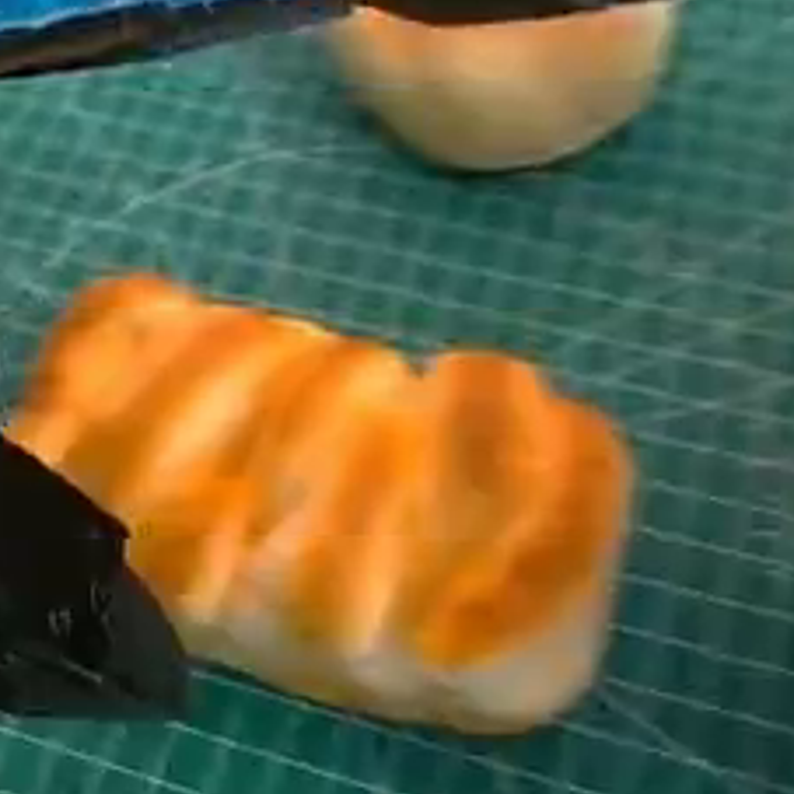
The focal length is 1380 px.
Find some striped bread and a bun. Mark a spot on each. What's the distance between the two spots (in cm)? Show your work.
Striped bread: pixel (337, 498), depth ≈ 22.1 cm
Bun: pixel (501, 82), depth ≈ 28.0 cm
Difference in the image plane ≈ 7.8 cm
Depth difference = 28.0 − 22.1 = 5.9 cm
Total distance = √(difference in the image plane² + depth difference²) = √(7.8² + 5.9²) = 9.8 cm
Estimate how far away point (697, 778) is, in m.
0.23
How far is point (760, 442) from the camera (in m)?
0.26
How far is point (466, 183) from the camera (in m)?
0.30
